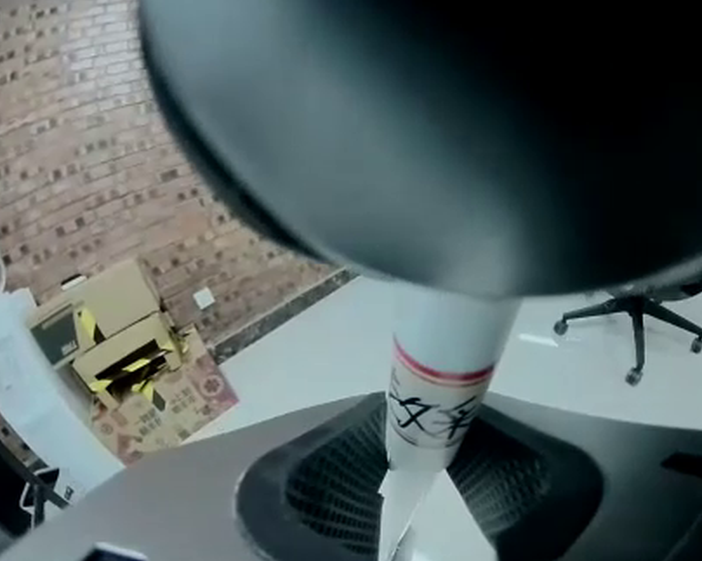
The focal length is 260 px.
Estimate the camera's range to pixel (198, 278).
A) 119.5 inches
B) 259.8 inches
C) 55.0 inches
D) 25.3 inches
C
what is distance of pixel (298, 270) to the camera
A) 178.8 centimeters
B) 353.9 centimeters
A
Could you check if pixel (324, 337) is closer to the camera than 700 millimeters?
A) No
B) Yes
A
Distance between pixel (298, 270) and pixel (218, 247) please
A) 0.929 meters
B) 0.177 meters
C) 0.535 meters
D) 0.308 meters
C
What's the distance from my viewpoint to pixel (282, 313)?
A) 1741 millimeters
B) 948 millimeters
A
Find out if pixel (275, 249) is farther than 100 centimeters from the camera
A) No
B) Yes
B
